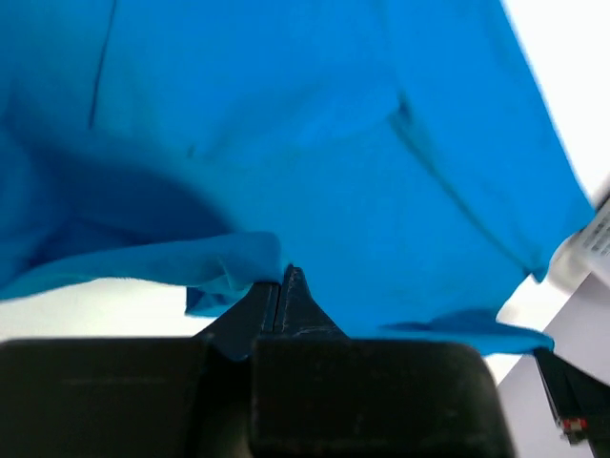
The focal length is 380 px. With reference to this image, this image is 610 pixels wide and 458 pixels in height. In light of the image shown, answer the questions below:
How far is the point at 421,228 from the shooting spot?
37.5 centimetres

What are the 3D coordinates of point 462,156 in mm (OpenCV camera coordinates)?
(152, -70, 344)

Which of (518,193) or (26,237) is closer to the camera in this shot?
(26,237)

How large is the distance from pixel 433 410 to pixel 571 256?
0.697 metres

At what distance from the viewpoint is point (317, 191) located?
11.62 inches

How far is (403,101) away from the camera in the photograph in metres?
0.276

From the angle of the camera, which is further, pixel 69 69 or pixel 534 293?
pixel 534 293

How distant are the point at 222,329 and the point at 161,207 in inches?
6.75

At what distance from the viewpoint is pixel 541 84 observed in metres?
0.350

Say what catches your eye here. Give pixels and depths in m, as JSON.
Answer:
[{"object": "blue t-shirt", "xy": [315, 162], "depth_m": 0.276}]

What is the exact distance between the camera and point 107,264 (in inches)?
7.23

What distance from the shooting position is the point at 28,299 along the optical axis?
0.223 m

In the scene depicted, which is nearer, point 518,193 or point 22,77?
point 22,77

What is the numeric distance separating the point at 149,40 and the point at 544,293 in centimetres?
66.9

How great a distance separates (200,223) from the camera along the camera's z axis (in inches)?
10.02

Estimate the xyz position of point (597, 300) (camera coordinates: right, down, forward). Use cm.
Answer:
(55.4, 12.5, 68.5)

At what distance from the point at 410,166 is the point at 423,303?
0.185 meters

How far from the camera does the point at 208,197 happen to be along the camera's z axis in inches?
9.72
